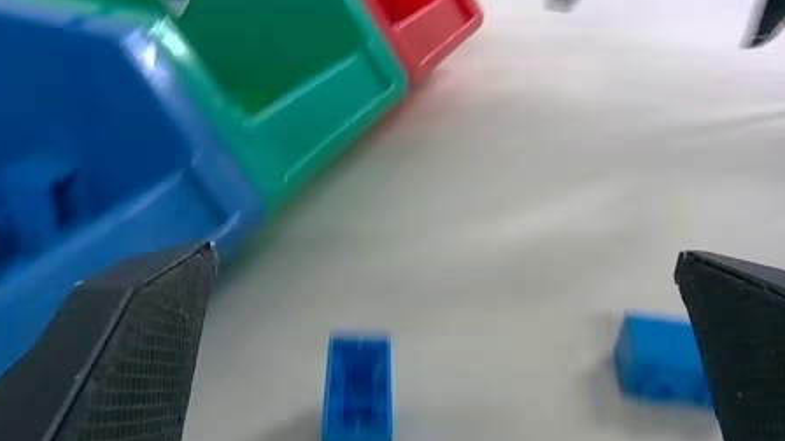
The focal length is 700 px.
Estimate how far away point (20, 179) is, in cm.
21.1
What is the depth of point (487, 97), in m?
0.379
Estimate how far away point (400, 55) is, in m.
0.310
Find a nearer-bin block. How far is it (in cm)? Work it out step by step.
Location: (358, 405)
Opposite edges: (321, 411), (393, 411)
Size in the image = 393 - 321 = 72 px
True size ≈ 1.7 cm
Depth = focal length × true size / size in the image = 700 × 1.7 / 72 = 16.5 cm
